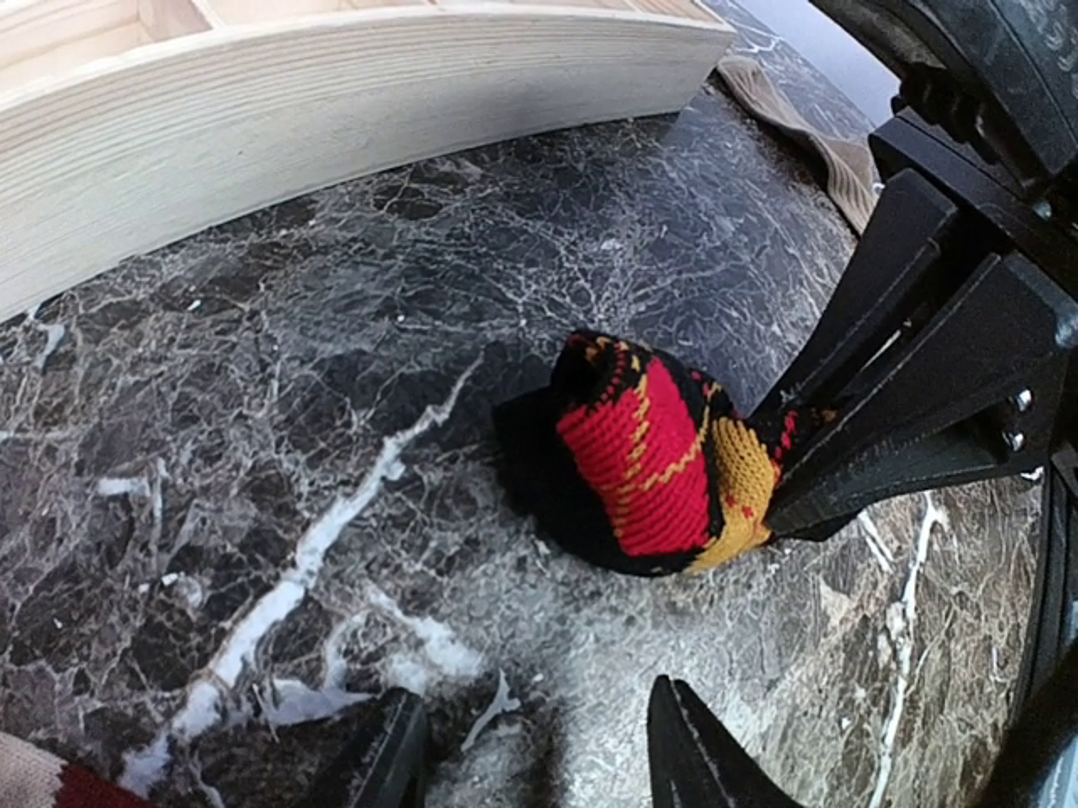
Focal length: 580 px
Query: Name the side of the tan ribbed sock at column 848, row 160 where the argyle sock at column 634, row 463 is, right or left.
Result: left
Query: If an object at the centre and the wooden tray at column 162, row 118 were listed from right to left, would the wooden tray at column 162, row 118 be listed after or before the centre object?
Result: after
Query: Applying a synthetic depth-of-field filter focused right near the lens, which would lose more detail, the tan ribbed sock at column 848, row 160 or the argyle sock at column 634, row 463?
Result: the tan ribbed sock
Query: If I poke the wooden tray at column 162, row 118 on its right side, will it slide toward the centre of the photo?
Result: no
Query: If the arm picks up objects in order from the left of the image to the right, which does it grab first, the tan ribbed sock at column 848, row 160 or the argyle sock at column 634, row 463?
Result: the argyle sock
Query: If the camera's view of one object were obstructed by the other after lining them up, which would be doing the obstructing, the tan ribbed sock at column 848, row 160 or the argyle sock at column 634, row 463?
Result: the argyle sock
